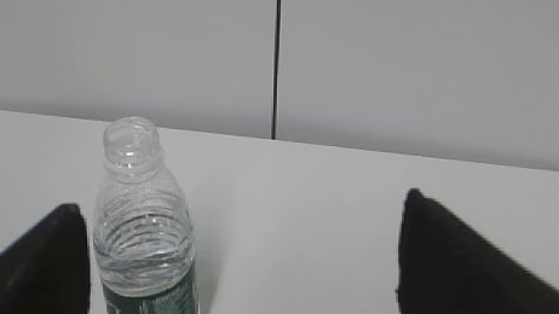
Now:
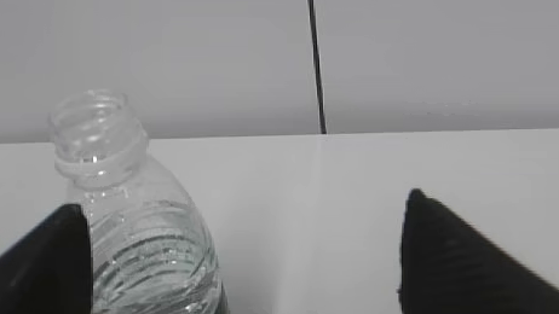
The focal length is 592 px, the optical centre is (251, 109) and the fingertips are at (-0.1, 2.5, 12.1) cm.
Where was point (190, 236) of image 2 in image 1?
[179, 218]
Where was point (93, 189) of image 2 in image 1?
[125, 183]
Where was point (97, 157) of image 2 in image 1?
[131, 164]
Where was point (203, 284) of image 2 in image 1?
[185, 251]
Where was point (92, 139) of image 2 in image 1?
[130, 154]
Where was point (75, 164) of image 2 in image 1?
[116, 166]
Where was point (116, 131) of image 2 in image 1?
[147, 149]
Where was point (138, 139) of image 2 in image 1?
[159, 154]
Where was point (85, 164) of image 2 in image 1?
[122, 168]
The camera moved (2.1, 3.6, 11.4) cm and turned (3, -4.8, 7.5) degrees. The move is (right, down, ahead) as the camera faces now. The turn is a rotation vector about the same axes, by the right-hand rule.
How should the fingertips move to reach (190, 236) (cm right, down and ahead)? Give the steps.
Match in image 1: (179, 218)
Lens distortion: small
Corrected for the turn = (179, 218) rotated by (-3, 4.8, -7.5) degrees = (245, 255)
Disparity in x = 245 - 190 = 55 px
Pixels from centre = 245 - 251 = -6 px
Depth = (focal length · move right - pixels from centre · move ahead) / disparity = (592 · 2.1 - (-6) · 11.4) / 55 = (1243.2 - (-68.4)) / 55 = 1311.6 / 55 = 23.8 cm
Right of the camera = (x - centre x) · depth / focal length = (190 - 251) · 23.8 / 592 = -2.5 cm
Down from the camera = (y - centre y) · depth / focal length = (236 - 109) · 23.8 / 592 = 5.1 cm
From the fingertips = (right, down, depth) - fingertips = (-2.5, 5.1, 23.8) - (-0.1, 2.5, 12.1) = (-2.4, 2.6, 11.7) cm
Between the fingers? no
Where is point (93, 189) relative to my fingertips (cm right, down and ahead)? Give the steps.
Match in image 1: (125, 183)
Lens distortion: small
Corrected for the turn = (125, 183) rotated by (-3, 4.8, -7.5) degrees = (188, 226)
Disparity in x = 188 - 93 = 95 px
Pixels from centre = 188 - 251 = -63 px
Depth = (focal length · move right - pixels from centre · move ahead) / disparity = (592 · 2.1 - (-63) · 11.4) / 95 = (1243.2 - (-718.2)) / 95 = 1961.4 / 95 = 20.6 cm
Right of the camera = (x - centre x) · depth / focal length = (93 - 251) · 20.6 / 592 = -5.5 cm
Down from the camera = (y - centre y) · depth / focal length = (189 - 109) · 20.6 / 592 = 2.8 cm
From the fingertips = (right, down, depth) - fingertips = (-5.5, 2.8, 20.6) - (-0.1, 2.5, 12.1) = (-5.4, 0.3, 8.5) cm
Between the fingers? no
